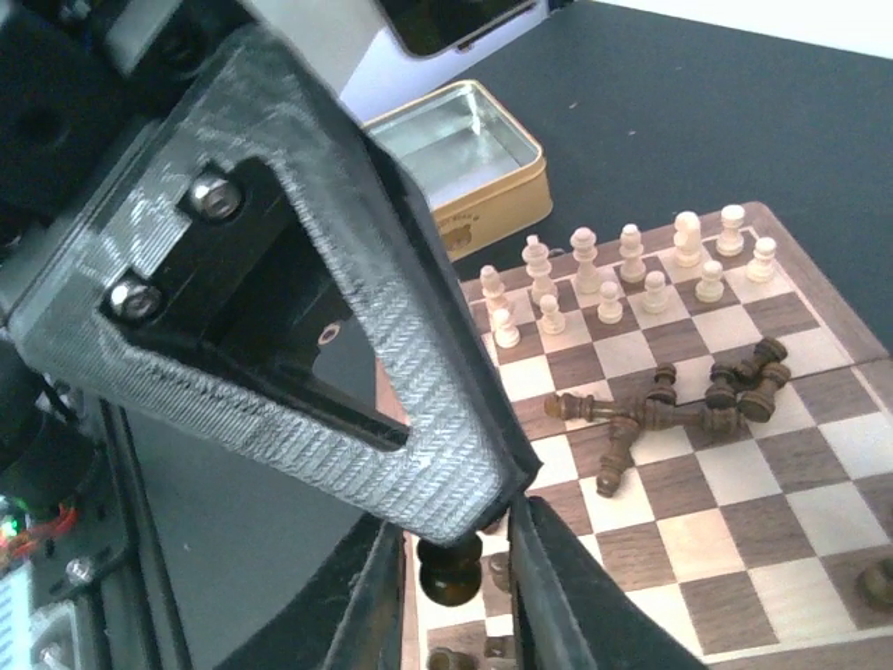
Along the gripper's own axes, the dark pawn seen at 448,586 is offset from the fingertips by 0.1 inches left, 0.1 inches down and 0.4 inches back.
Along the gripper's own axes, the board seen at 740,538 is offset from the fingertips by 5.3 inches right, 4.9 inches down and 4.6 inches forward.
